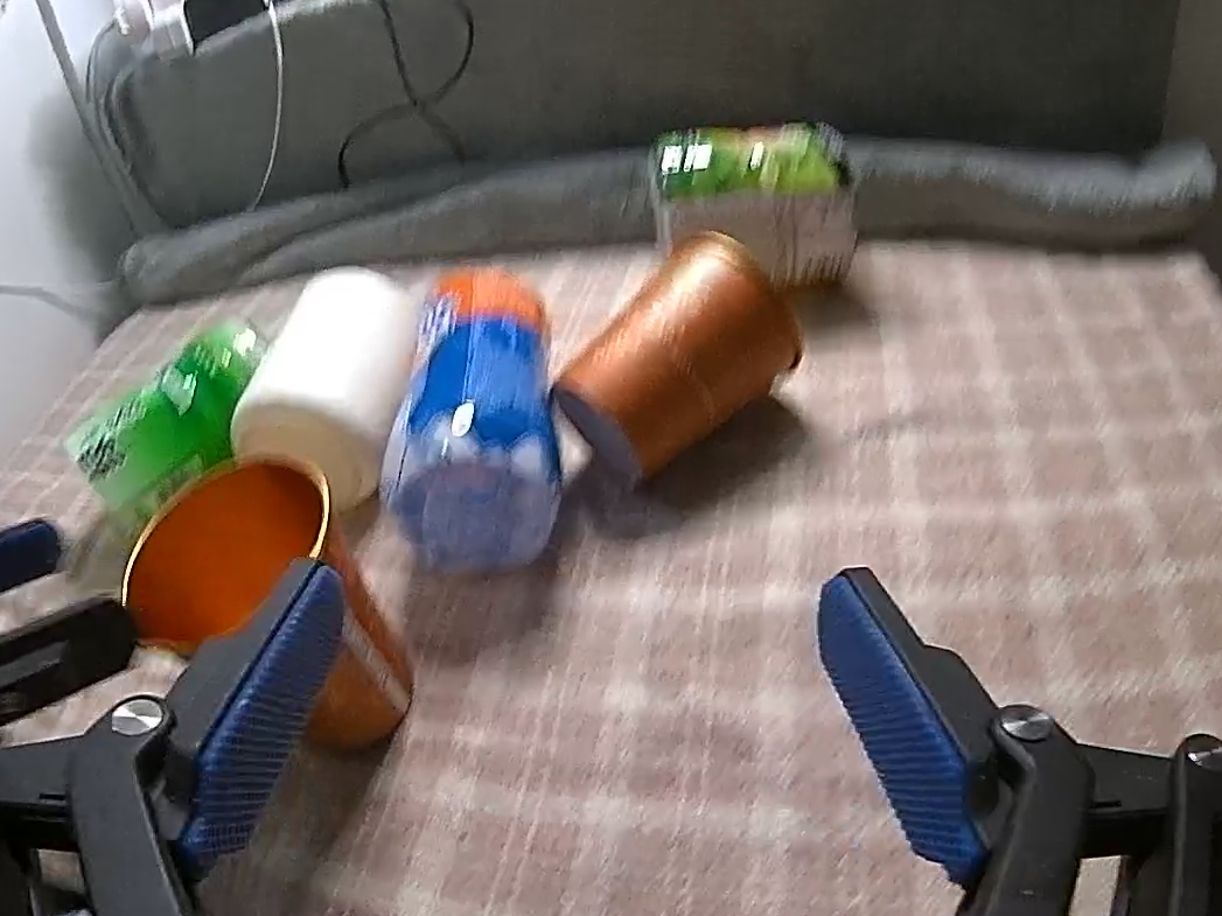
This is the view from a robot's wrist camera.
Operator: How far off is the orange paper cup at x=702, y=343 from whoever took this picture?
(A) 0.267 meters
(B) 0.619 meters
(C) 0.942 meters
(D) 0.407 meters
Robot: A
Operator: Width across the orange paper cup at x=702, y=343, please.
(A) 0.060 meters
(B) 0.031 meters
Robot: A
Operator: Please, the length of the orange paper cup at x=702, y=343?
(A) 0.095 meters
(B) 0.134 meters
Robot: A
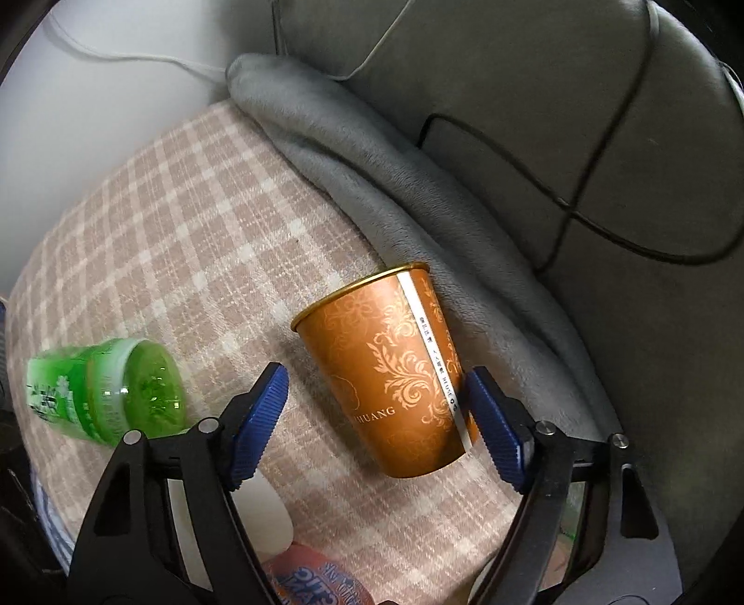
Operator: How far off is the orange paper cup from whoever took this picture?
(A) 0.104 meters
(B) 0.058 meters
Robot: A
